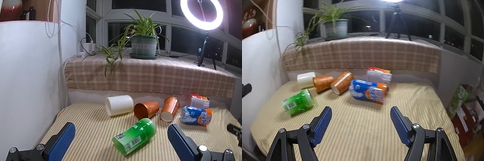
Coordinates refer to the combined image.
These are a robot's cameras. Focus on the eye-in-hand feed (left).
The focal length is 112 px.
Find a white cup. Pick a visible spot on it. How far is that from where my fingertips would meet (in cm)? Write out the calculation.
Where the fingertips would meet: at (119, 121), depth ≈ 13.1 cm
White cup: at (119, 105), depth ≈ 41.2 cm
Forward = object depth - fingertip depth = 41.2 - 13.1 = 28.1 cm
Right of the fingertips ≈ -0.2 cm
Down from the fingertips ≈ 1.2 cm
Distance = sqrt(forward^2 + right^2 + down^2) = sqrt(28.1^2 + (-0.2)^2 + 1.2^2) = 28.1 cm
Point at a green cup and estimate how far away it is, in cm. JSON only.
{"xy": [135, 138], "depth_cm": 26.7}
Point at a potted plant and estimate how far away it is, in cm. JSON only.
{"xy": [144, 46], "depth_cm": 49.5}
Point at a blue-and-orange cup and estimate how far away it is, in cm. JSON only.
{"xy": [196, 116], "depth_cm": 33.8}
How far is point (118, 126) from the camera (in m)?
0.38
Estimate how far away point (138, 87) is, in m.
0.48
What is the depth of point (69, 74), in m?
0.49
